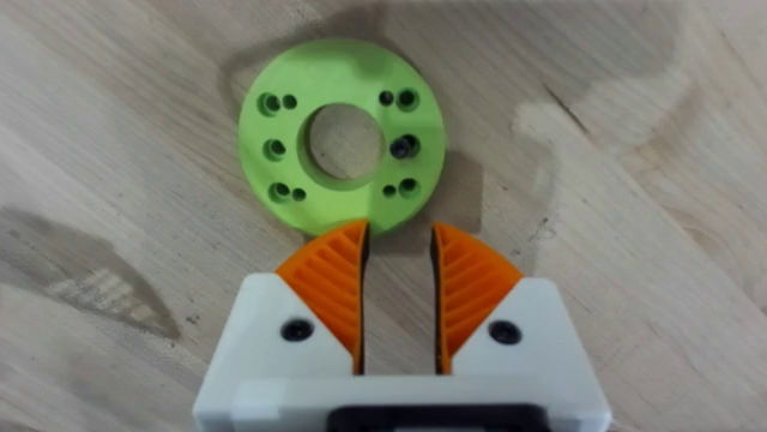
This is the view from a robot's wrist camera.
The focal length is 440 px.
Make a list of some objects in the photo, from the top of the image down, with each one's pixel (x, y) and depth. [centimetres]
1. green ring: [277, 111]; 18.9 cm
2. black screw: [400, 148]; 18.4 cm
3. black screw: [295, 330]; 11.2 cm
4. black screw: [501, 331]; 11.2 cm

